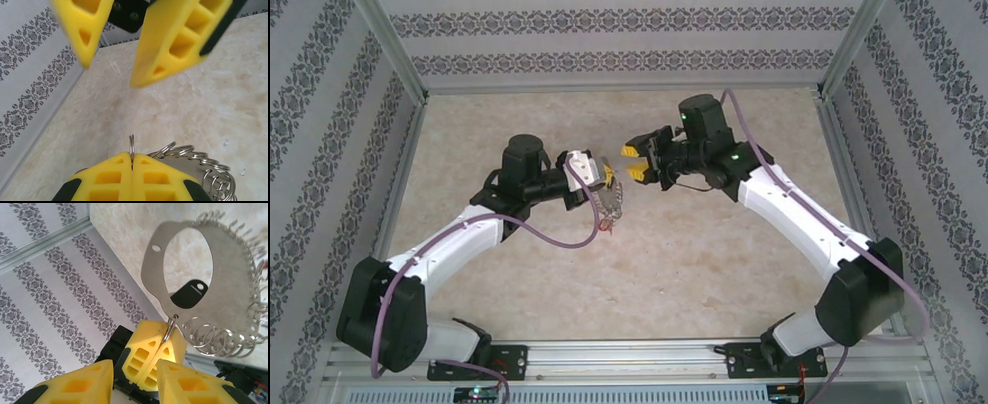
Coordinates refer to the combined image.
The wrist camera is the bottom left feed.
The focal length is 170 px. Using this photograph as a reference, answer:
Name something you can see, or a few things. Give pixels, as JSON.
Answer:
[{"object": "keyring", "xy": [150, 265]}]

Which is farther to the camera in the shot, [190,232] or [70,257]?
[70,257]

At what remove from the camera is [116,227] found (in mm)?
553

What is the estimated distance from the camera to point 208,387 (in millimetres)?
62

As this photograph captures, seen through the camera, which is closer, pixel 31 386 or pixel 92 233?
pixel 31 386

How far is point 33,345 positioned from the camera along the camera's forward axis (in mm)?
630

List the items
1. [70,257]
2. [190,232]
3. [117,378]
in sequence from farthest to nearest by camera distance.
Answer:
1. [70,257]
2. [190,232]
3. [117,378]

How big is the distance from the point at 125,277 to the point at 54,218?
360 millimetres

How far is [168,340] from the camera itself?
4.99 inches

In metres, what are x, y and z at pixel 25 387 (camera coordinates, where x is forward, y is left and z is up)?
(0.602, 0.402, -0.302)

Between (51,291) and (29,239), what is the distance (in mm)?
214

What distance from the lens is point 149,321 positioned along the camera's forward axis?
15.0 centimetres

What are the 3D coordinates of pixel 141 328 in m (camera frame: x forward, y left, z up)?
(0.145, -0.006, -0.020)

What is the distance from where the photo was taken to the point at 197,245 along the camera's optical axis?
33.2cm

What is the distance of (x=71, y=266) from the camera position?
2.340 ft

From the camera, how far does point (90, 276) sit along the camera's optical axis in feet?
2.385

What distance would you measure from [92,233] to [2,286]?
1.420ft

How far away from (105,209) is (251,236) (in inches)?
18.02
